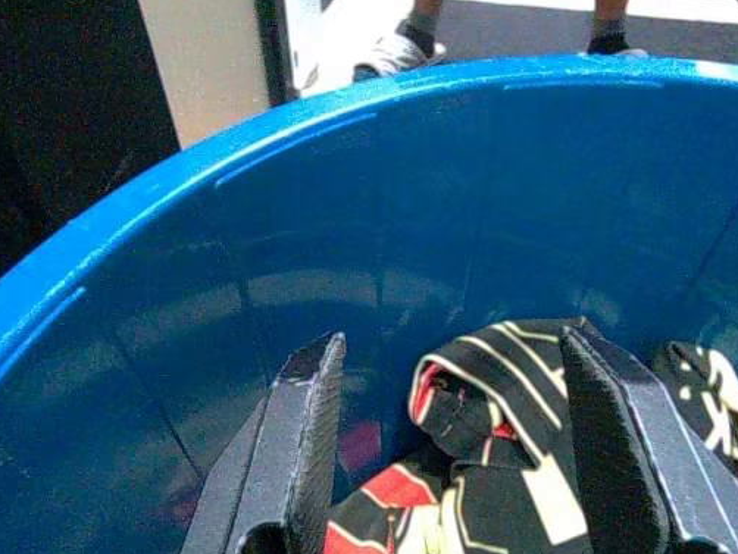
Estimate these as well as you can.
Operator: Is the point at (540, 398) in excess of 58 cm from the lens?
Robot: No.
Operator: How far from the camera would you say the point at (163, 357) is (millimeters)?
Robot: 157 mm.
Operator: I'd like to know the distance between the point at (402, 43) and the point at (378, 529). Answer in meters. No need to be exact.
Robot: 1.15 m.
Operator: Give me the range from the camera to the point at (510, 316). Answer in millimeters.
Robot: 241 mm.
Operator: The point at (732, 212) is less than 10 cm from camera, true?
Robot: No.
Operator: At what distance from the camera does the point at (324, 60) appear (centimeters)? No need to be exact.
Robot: 133 cm.
